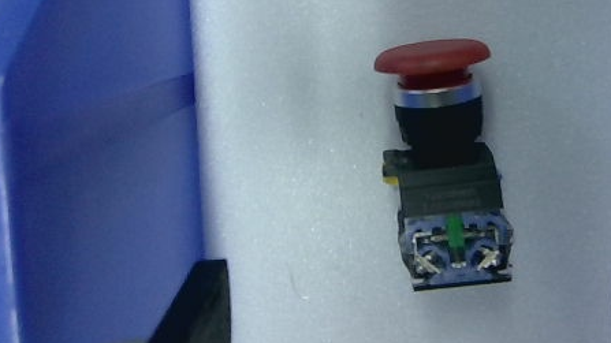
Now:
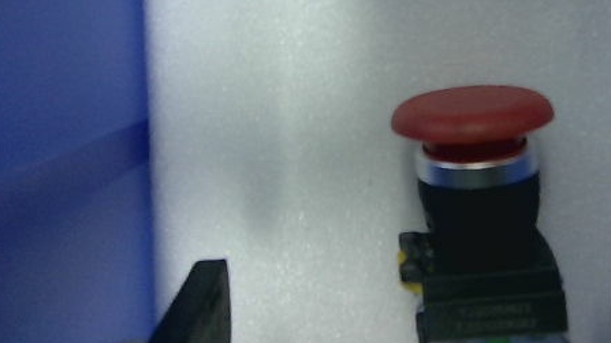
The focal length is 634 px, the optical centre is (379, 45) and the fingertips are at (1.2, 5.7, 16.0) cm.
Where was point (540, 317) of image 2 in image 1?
[483, 198]
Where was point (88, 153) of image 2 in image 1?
[149, 94]
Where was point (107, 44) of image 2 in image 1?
[165, 15]
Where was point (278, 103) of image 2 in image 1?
[291, 57]
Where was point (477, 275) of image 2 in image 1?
[437, 169]
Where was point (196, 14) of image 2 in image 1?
out of view
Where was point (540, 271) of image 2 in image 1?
[482, 166]
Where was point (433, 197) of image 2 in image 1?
[405, 116]
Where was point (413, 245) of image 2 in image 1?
[393, 156]
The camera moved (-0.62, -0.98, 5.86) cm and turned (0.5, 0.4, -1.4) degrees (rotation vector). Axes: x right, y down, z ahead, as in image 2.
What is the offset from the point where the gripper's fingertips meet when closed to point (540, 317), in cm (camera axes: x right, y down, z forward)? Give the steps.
Match in image 1: (483, 198)
Lens distortion: small
Without the rotation = (483, 198) rotated by (-0.5, -0.4, 1.4) degrees = (475, 206)
Disparity in y = 206 - 317 = -111 px
Pixels from centre = 206 - 45 = 161 px
Depth = (focal length * move down - pixels from centre * move ahead) / disparity = (634 * (-0.98) - 161 * 5.86) / (-111) = (-621.32 - 943.46) / (-111) = -1564.78 / (-111) = 14.1 cm
Right of the camera = (x - centre x) * depth / focal length = (540 - 379) * 14.1 / 634 = 3.6 cm
Down from the camera = (y - centre y) * depth / focal length = (317 - 45) * 14.1 / 634 = 6.0 cm
Offset = (right, down, depth) - fingertips = (3.6, 6.0, 14.1) - (1.2, 5.7, 16.0) = (2.4, 0.3, -1.9) cm
Would closing now pinch that exact spot? maybe
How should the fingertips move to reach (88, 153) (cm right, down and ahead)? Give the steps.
Match in image 1: (149, 94)
Lens distortion: small
Without the rotation = (149, 94) rotated by (-0.5, -0.4, 1.4) degrees = (143, 94)
Disparity in y = 94 - 153 = -59 px
Pixels from centre = 94 - 45 = 49 px
Depth = (focal length * move down - pixels from centre * move ahead) / disparity = (634 * (-0.98) - 49 * 5.86) / (-59) = (-621.32 - 287.14) / (-59) = -908.46 / (-59) = 15.4 cm
Right of the camera = (x - centre x) * depth / focal length = (88 - 379) * 15.4 / 634 = -7.1 cm
Down from the camera = (y - centre y) * depth / focal length = (153 - 45) * 15.4 / 634 = 2.6 cm
Offset = (right, down, depth) - fingertips = (-7.1, 2.6, 15.4) - (1.2, 5.7, 16.0) = (-8.3, -3.1, -0.6) cm
Would closing now pinch that exact spot? no
